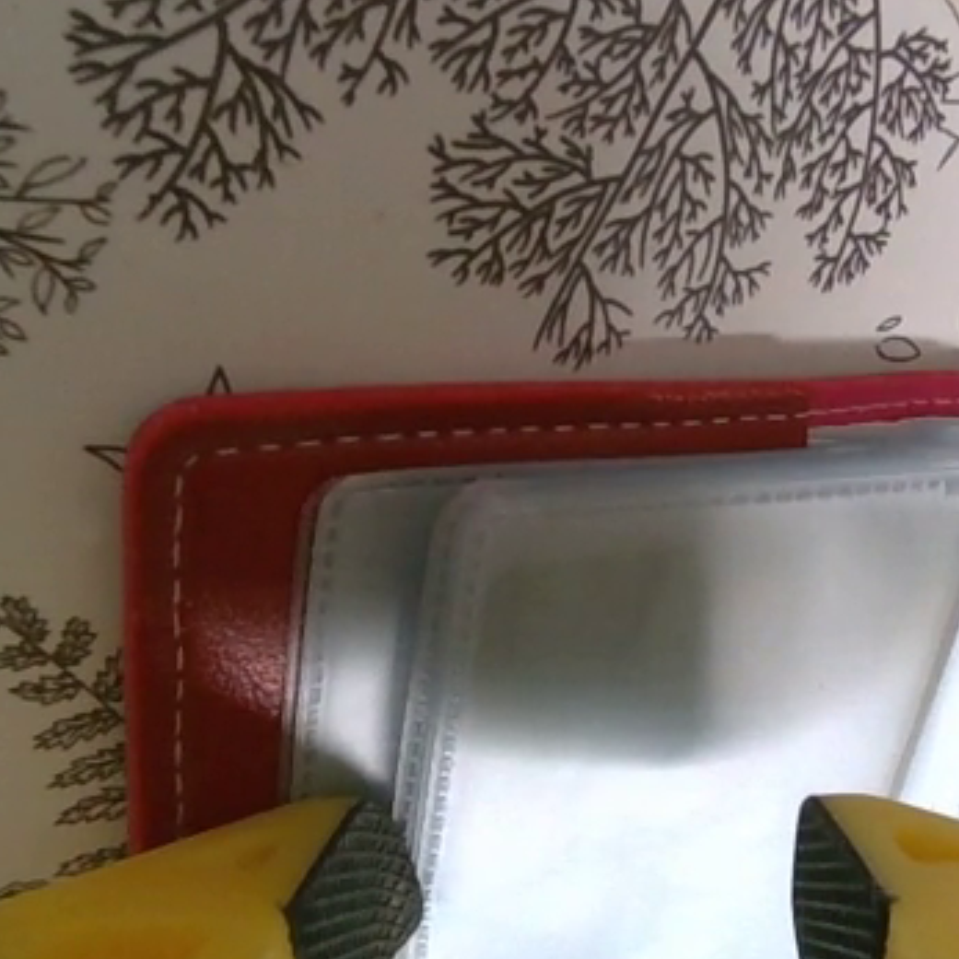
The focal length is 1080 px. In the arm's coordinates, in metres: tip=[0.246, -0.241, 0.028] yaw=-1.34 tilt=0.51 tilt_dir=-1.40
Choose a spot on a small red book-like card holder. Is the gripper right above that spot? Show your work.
Small red book-like card holder: at (225, 473)
Where the gripper would land: (555, 795)
Gap right in the image ~ -0.023 m
Gap up in the image ~ 0.038 m
Image right, in the arm's axes = (cos(yaw), sin(yaw)) = (cos(-1.34), sin(-1.34)) = (0.229, -0.973)
Image up, in the arm's axes = (-sin(yaw), cos(yaw)) = (0.973, 0.229)
Move = gap right * image right + gap up * image up = -0.023 * (0.229, -0.973) + 0.038 * (0.973, 0.229) = (0.032, 0.031) m
Goal = tip + move = (0.246, -0.241) + (0.032, 0.031) = (0.278, -0.210) m
Length of the move = sqrt(0.032**2 + 0.031**2) = 0.045 m
Lined up (within 0.02 m)? 0.045 >= 0.02, so no
